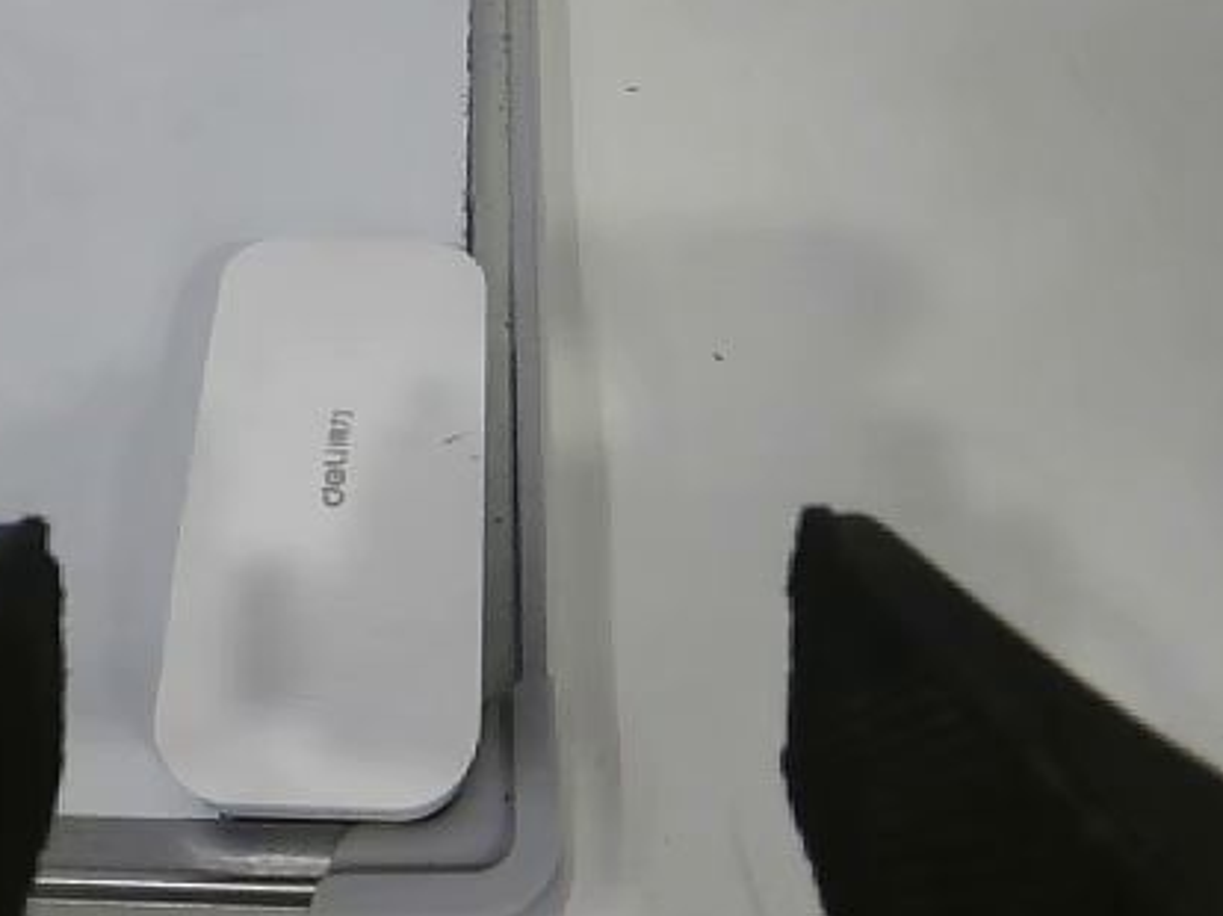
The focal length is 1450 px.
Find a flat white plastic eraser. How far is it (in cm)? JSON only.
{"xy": [332, 530], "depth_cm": 28.5}
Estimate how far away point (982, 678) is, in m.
0.09
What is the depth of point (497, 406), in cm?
33.7
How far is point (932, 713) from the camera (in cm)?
9.1
